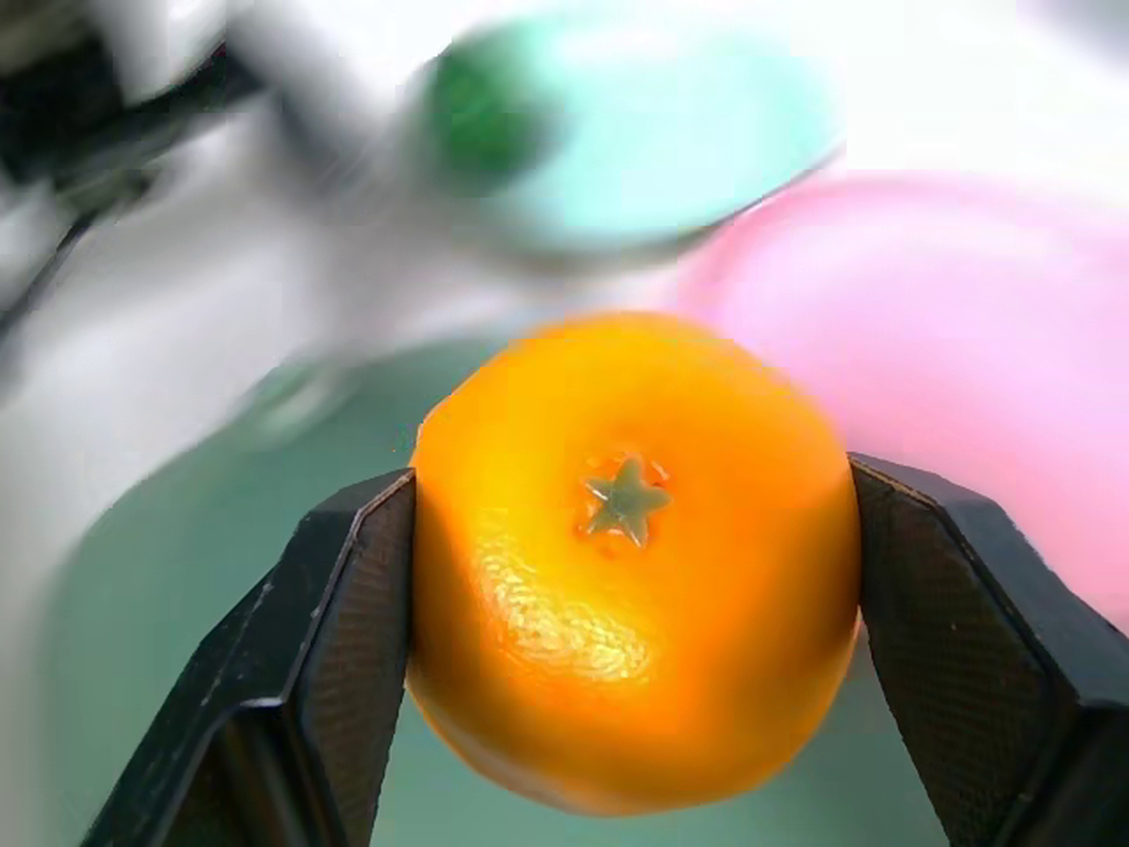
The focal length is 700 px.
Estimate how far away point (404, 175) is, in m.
0.321
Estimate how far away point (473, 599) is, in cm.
8.2
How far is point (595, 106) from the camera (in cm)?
34.6
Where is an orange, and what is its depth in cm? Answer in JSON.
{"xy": [637, 586], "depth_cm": 8.1}
